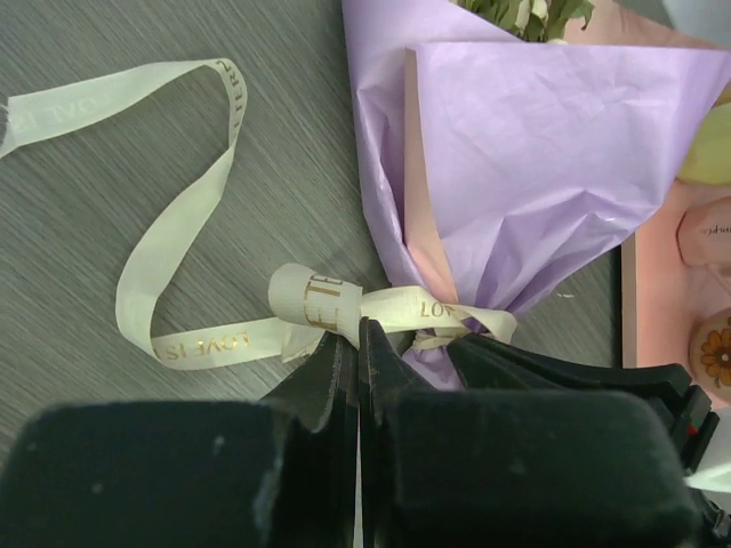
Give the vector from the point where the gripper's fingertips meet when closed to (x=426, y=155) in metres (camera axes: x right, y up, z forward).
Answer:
(0.039, 0.091, 0.121)

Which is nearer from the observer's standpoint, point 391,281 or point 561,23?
point 391,281

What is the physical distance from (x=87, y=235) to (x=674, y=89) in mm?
350

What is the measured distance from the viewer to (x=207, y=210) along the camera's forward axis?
27.6 cm

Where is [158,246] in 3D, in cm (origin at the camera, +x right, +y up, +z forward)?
(-12.3, 1.8, 26.4)

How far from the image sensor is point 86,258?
247mm

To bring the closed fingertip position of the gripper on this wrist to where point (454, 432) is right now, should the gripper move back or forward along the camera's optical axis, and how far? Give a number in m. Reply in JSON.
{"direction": "back", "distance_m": 0.116}

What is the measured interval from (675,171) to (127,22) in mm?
353

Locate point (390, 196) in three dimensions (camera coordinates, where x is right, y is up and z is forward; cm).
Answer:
(1.4, 4.9, 27.6)

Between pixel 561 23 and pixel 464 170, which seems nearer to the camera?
pixel 464 170

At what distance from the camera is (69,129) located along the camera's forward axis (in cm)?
24.2

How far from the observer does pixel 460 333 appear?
11.58 inches

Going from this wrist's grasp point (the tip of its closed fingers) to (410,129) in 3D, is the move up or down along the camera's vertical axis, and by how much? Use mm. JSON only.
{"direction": "up", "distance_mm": 100}

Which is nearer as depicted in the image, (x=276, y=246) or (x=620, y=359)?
(x=276, y=246)

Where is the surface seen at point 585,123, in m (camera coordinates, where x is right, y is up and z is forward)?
(0.138, 0.096, 0.281)

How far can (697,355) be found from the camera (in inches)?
17.47

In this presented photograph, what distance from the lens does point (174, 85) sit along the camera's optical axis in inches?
10.49

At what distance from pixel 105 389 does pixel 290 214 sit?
15.2cm

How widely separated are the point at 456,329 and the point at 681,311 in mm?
308

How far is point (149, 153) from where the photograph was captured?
261 millimetres

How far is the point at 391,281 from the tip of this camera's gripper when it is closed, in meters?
0.166

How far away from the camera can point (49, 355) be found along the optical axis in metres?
0.241

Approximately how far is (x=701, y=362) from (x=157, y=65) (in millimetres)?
528

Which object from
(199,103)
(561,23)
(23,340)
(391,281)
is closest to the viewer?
(23,340)

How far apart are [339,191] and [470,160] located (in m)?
0.091

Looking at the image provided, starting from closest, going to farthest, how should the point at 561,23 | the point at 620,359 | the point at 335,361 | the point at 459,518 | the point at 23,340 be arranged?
1. the point at 459,518
2. the point at 335,361
3. the point at 23,340
4. the point at 561,23
5. the point at 620,359

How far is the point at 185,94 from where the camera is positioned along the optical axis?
26.9 centimetres
